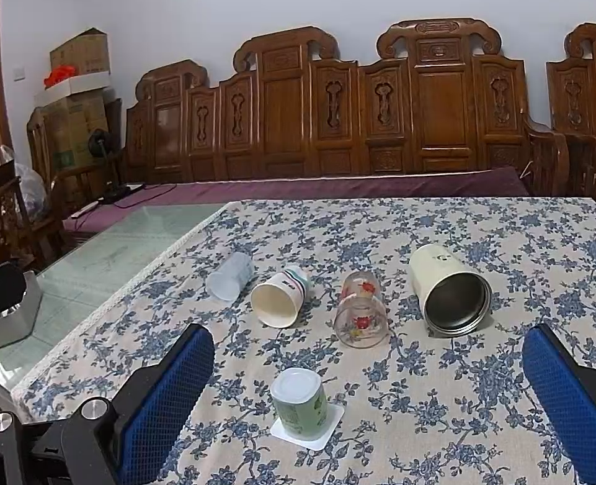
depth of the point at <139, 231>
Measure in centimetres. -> 102.9 centimetres from the camera.
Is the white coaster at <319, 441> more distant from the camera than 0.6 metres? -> Nope
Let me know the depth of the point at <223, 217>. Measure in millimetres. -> The point at <223, 217> sits about 1002 millimetres away.
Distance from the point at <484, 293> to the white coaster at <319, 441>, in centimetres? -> Around 27.6 centimetres.
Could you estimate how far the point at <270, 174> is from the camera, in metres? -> It's 1.773 metres away.
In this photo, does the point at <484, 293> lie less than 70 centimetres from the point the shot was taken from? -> Yep
